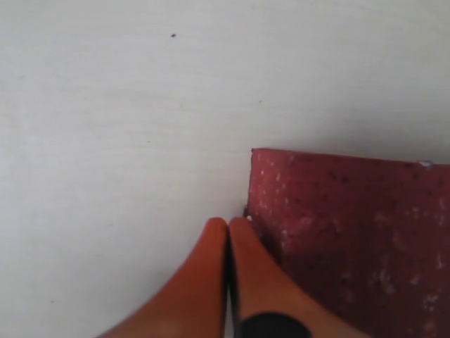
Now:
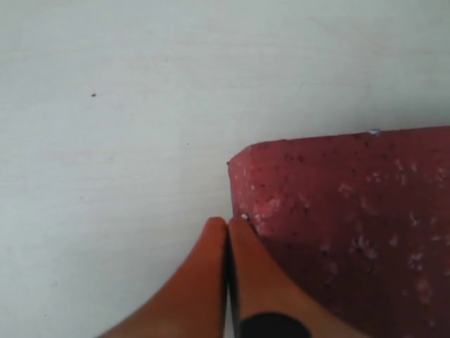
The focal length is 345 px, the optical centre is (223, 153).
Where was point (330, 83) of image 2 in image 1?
[421, 73]
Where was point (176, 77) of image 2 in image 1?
[270, 43]
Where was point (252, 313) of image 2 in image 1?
on the gripper
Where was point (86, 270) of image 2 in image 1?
[158, 225]
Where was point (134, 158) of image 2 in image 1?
[218, 120]
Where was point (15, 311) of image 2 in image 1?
[85, 255]
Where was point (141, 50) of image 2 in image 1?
[240, 10]
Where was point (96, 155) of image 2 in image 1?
[182, 113]
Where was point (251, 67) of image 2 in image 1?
[345, 44]
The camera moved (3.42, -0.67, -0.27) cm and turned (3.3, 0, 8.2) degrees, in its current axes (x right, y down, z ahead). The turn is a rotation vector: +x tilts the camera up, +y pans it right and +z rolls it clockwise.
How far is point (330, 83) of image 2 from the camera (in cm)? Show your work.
Same point in image 1: (421, 73)
Lens distortion: small
Corrected for the turn = (421, 73) rotated by (-3.3, 0, -8.2) degrees = (406, 67)
Parallax in x = 406 - 330 = 76 px
Pixels from centre = 406 - 223 = 183 px
Depth = (focal length * move right - pixels from centre * move ahead) / parallax = (345 * 3.42 - 183 * (-0.27)) / 76 = (1179.9 - (-49.41)) / 76 = 1229.31 / 76 = 16.2 cm
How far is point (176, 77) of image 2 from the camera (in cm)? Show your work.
Same point in image 1: (270, 43)
Lens distortion: small
Corrected for the turn = (270, 43) rotated by (-3.3, 0, -8.2) degrees = (255, 59)
Parallax in x = 255 - 176 = 79 px
Pixels from centre = 255 - 223 = 32 px
Depth = (focal length * move right - pixels from centre * move ahead) / parallax = (345 * 3.42 - 32 * (-0.27)) / 79 = (1179.9 - (-8.64)) / 79 = 1188.54 / 79 = 15.0 cm
